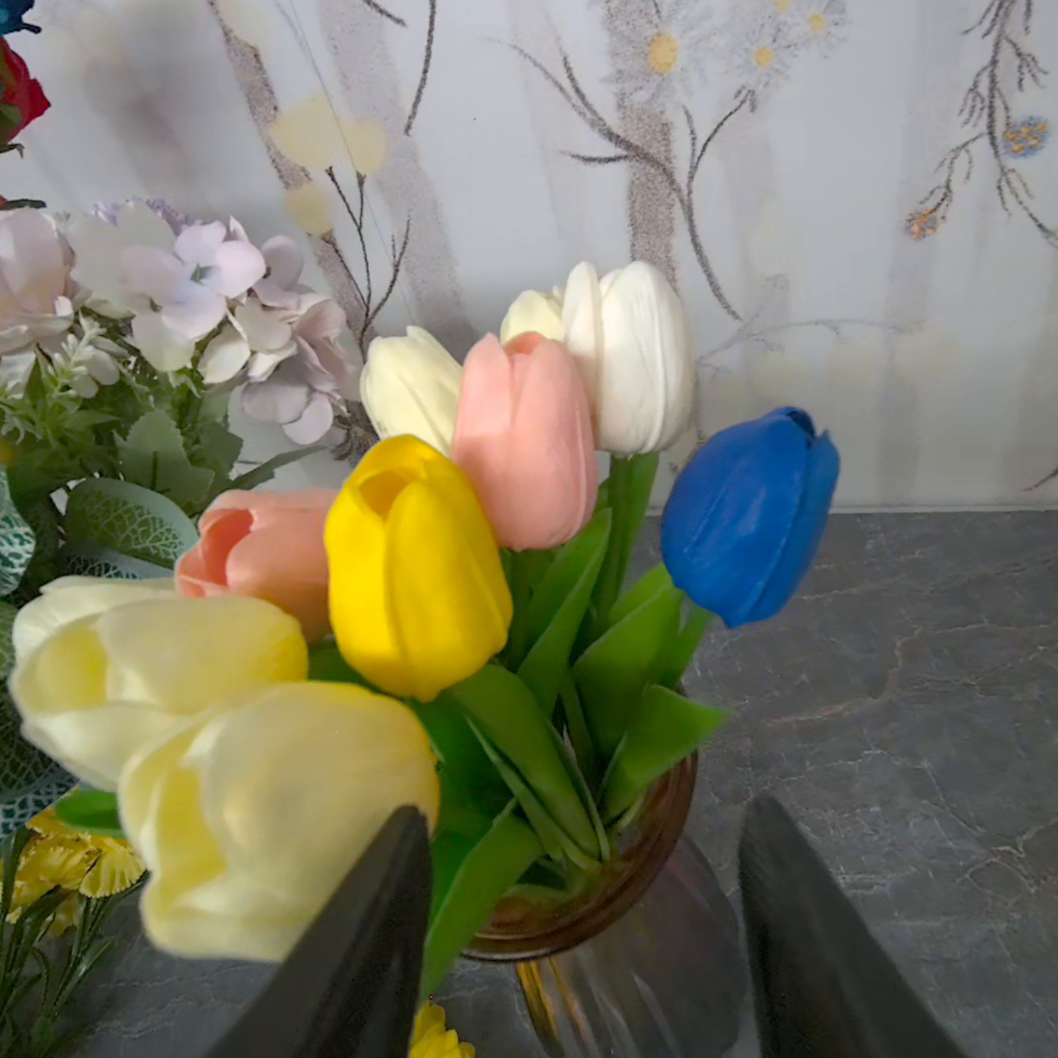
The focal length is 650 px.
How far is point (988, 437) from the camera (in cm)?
49.8
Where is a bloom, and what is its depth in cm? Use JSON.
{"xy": [420, 606], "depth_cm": 11.4}
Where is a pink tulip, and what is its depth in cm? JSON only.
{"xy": [523, 450], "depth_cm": 13.6}
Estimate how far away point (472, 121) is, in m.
0.440
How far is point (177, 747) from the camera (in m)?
0.089
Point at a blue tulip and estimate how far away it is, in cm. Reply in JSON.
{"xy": [754, 489], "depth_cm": 12.9}
